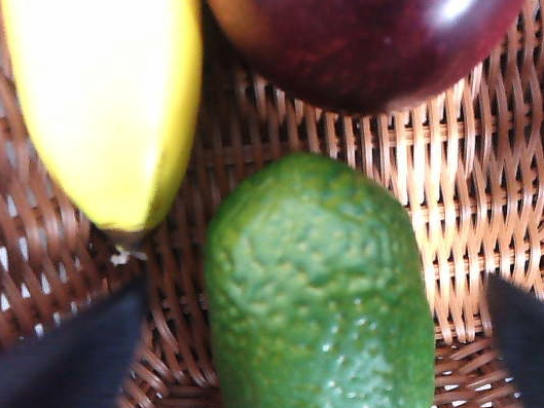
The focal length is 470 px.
Centering the claw on the wicker basket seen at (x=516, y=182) means moving it 6cm right and 1cm up.
Seen from the gripper's frame, the fingertips reach the banana by moving 4cm left, 6cm up and 1cm back.
Measured at the fingertips, my distance to the dark purple-red fruit is 7cm.
Only counting the approach direction, the wicker basket is forward of the fingertip plane by 4cm.
Measured at the fingertips, my distance to the avocado is 3cm.
